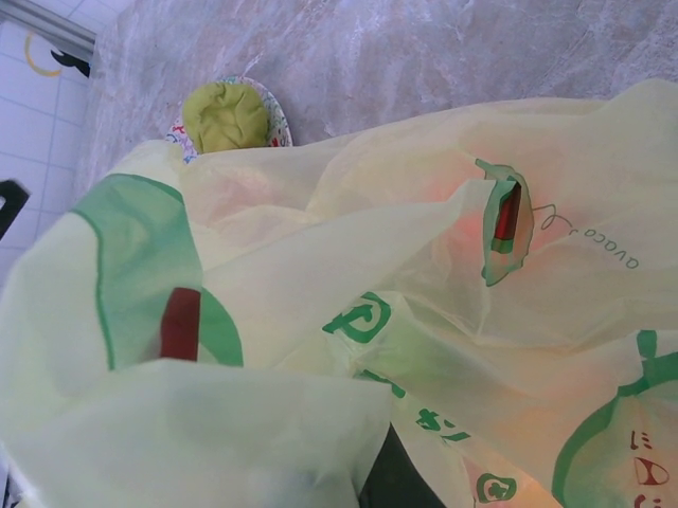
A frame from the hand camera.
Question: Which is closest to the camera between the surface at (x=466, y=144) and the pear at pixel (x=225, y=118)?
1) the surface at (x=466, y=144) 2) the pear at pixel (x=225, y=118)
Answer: 1

